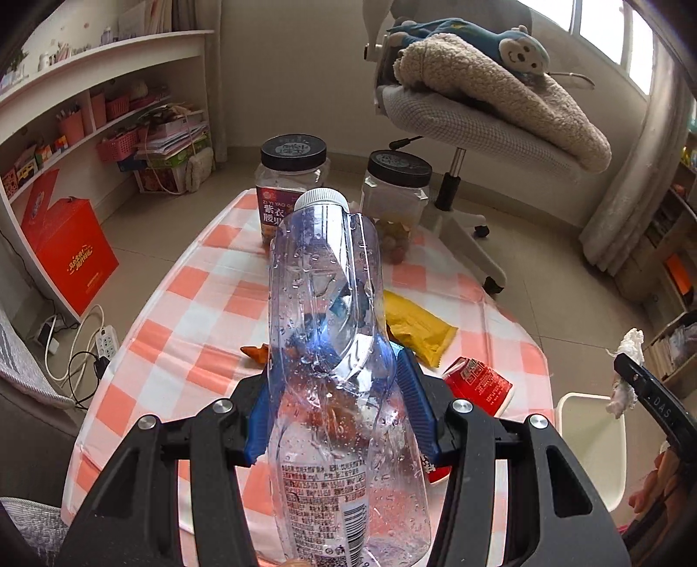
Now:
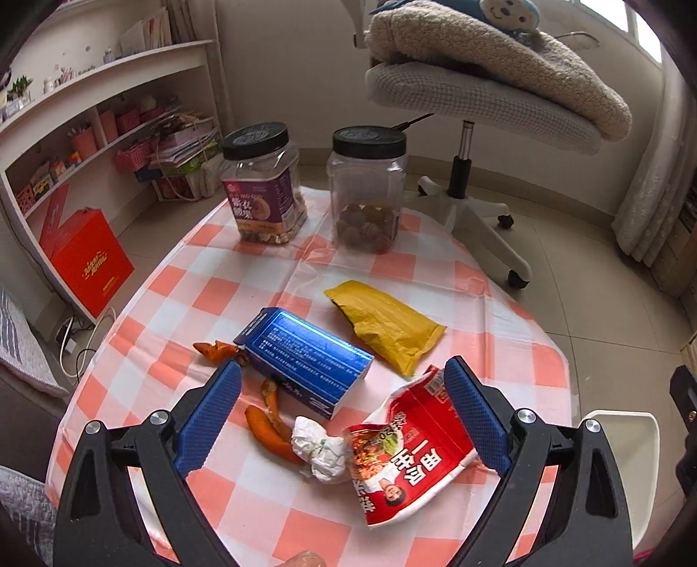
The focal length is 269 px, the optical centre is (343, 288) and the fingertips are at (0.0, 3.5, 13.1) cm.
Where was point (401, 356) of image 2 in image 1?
[428, 352]
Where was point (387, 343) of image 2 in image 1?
[417, 341]
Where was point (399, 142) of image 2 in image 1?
[428, 174]
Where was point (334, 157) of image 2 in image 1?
[370, 179]
